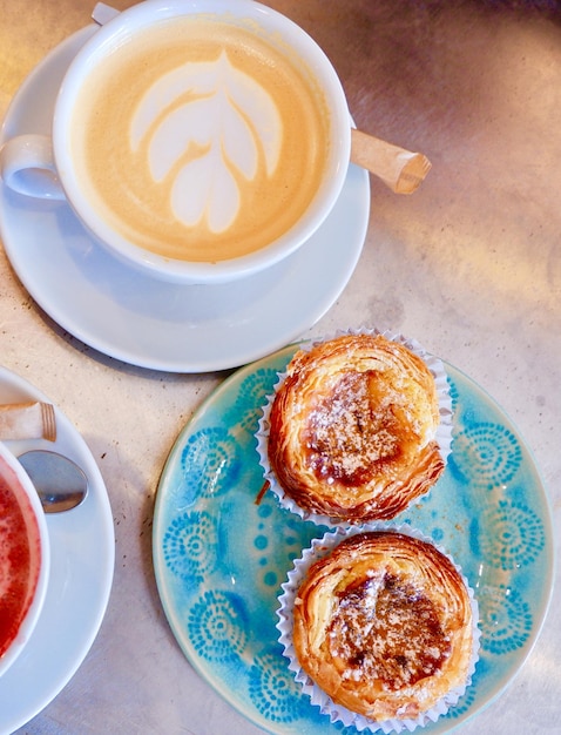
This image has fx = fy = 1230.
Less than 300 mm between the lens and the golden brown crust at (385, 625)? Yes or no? No
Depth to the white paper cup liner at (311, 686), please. 501 mm
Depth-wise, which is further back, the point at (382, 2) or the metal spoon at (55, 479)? The point at (382, 2)
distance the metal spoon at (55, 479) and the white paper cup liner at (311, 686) 134 mm
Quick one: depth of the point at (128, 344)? 487 mm
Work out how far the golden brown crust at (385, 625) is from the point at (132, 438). 131 mm
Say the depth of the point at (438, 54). 556 mm
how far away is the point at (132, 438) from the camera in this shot 522 mm
